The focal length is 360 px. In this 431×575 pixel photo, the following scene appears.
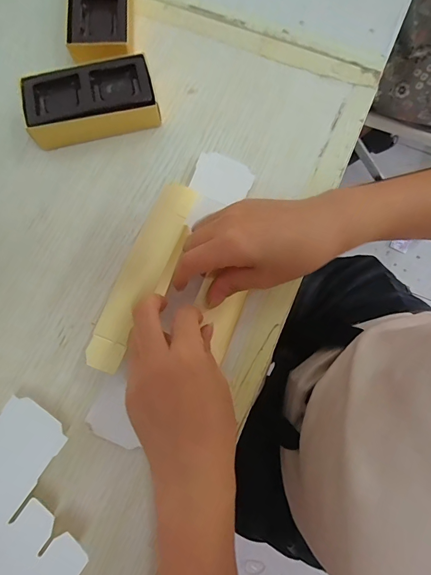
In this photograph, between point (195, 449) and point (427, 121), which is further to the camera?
point (427, 121)

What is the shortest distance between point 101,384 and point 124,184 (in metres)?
0.177

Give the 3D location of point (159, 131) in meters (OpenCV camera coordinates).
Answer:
(-0.053, -0.147, 0.339)

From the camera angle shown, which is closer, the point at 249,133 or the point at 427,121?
the point at 249,133

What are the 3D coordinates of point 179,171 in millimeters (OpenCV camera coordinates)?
(-33, -106, 327)

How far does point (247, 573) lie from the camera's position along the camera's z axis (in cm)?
86.8

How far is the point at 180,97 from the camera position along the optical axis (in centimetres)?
34.5

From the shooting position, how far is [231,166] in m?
0.318

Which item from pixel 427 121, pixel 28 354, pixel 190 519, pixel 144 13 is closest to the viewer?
pixel 190 519

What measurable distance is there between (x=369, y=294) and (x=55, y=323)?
0.376 metres

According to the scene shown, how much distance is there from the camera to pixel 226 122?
1.108ft

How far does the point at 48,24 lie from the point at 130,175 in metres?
0.194

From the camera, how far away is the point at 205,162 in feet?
1.036

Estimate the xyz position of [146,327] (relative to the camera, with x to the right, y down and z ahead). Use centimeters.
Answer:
(-4.4, 2.5, 22.8)

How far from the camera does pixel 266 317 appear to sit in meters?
0.297

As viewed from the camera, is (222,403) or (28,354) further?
(28,354)

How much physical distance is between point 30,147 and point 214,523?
342 millimetres

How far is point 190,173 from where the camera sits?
32.5 cm

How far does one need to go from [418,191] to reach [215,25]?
0.266 metres

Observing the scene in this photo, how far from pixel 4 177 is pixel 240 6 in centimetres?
29.0

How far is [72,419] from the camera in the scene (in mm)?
277

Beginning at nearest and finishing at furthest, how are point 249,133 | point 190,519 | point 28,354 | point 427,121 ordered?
point 190,519, point 28,354, point 249,133, point 427,121

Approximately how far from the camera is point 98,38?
1.094 feet
